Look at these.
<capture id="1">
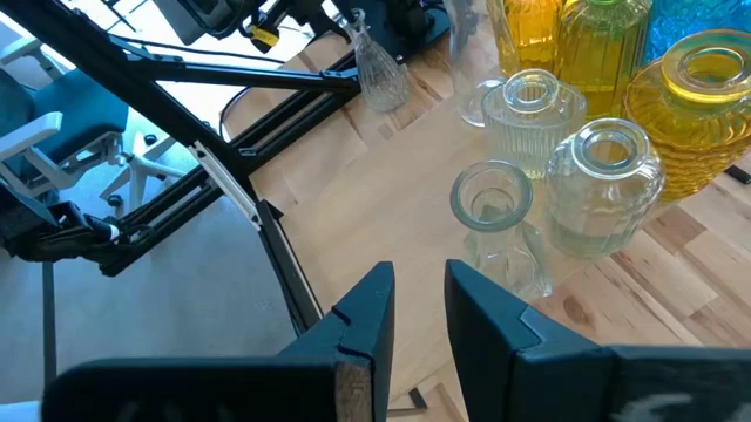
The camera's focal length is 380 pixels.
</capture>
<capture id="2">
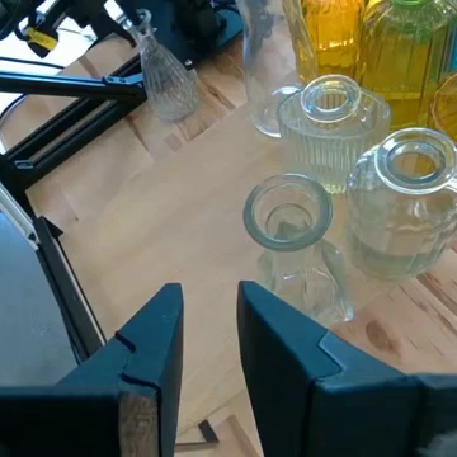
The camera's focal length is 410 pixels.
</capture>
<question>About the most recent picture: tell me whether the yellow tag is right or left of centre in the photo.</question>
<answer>Left.</answer>
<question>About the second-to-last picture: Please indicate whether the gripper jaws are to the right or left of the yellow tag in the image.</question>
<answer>Right.</answer>
